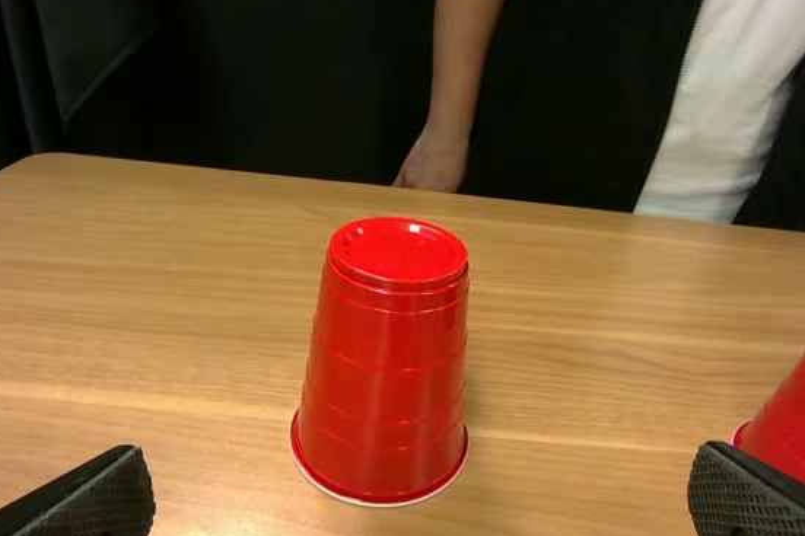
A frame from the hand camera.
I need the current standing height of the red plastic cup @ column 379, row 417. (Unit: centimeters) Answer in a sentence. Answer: Its top is 11.3 centimetres up.
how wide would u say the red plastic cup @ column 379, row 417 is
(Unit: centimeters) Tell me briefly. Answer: About 7.0 centimetres, judging by the image.
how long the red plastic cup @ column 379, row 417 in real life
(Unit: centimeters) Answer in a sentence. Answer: That's around 13.3 centimetres.
